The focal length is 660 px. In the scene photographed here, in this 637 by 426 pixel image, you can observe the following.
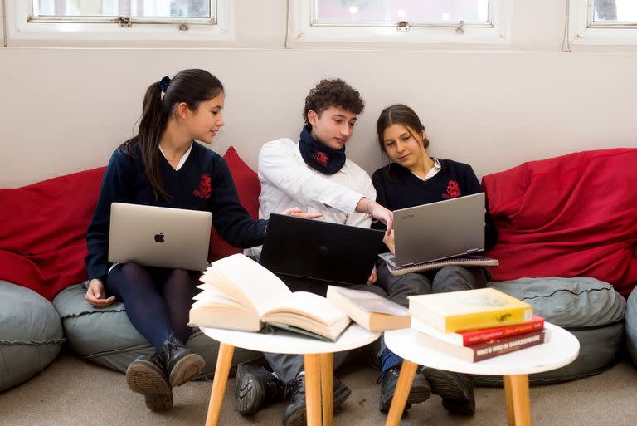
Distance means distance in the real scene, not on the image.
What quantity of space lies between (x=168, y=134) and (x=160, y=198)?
0.22 metres

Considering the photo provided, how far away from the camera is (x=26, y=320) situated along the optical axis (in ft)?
6.48

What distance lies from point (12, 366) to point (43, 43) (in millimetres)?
1396

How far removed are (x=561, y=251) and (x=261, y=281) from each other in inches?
55.5

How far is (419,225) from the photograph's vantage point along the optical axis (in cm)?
196

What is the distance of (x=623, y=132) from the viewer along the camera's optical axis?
2.85 metres

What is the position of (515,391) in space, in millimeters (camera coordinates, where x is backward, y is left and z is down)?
(-1317, -392, 355)

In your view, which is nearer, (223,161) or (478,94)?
(223,161)

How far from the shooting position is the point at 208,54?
2.70 m

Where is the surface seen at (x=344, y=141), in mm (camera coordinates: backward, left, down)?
(-2533, -100, -273)

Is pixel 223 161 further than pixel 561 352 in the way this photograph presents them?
Yes

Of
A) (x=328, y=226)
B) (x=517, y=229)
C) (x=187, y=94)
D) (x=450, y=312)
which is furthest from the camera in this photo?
(x=517, y=229)

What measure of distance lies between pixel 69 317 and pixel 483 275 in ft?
4.47

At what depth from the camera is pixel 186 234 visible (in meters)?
2.00

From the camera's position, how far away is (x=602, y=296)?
7.00 ft

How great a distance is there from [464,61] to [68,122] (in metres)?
1.66

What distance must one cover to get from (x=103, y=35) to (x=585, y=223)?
2.03 metres

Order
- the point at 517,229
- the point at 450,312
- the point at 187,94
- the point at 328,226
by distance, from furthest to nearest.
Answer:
the point at 517,229, the point at 187,94, the point at 328,226, the point at 450,312

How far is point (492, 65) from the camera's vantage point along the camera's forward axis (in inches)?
110

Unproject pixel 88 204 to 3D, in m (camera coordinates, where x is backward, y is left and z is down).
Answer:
(-2.49, 0.87, -0.03)

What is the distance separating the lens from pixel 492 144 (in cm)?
284

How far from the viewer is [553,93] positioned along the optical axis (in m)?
2.83

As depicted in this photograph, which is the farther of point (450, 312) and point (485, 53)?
point (485, 53)
